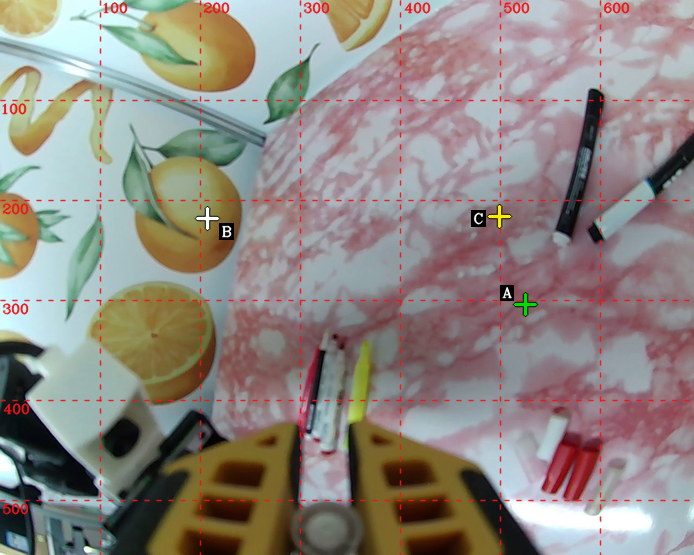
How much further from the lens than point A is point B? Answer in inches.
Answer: 22.3 in.
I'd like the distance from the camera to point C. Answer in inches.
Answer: 11.4 in.
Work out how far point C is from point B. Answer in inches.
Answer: 26.8 in.
